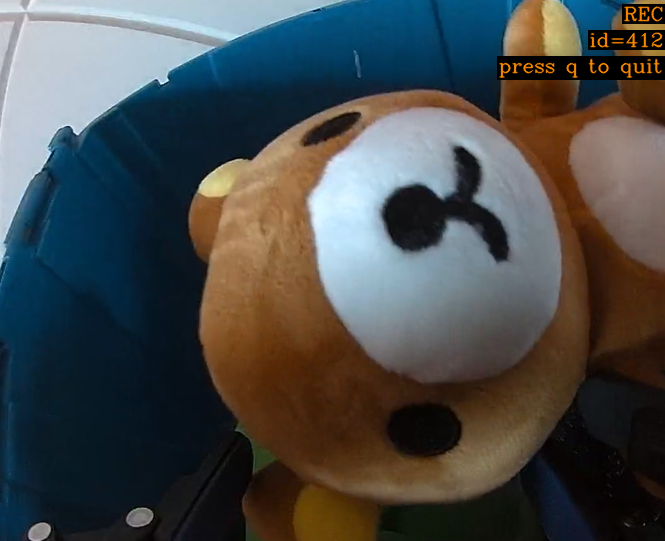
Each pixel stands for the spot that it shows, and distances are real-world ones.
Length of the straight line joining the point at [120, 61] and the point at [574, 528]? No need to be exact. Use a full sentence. The segment joining the point at [120, 61] and the point at [574, 528] has a length of 50 centimetres.
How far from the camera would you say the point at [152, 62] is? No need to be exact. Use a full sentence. The depth of the point at [152, 62] is 36 centimetres.
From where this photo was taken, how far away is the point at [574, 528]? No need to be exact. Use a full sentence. The camera is separated from the point at [574, 528] by 6 centimetres.
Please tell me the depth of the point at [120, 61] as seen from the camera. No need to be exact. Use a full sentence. By my estimate, the point at [120, 61] is 34 centimetres from the camera.
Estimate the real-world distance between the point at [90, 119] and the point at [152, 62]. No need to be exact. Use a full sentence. The straight-line distance between the point at [90, 119] and the point at [152, 62] is 9 centimetres.
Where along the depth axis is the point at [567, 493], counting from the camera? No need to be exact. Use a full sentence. The camera is separated from the point at [567, 493] by 7 centimetres.
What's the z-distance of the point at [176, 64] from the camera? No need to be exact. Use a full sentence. From where the picture was taken, the point at [176, 64] is about 38 centimetres away.
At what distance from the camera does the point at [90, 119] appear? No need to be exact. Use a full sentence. The distance between the lens and the point at [90, 119] is 36 centimetres.
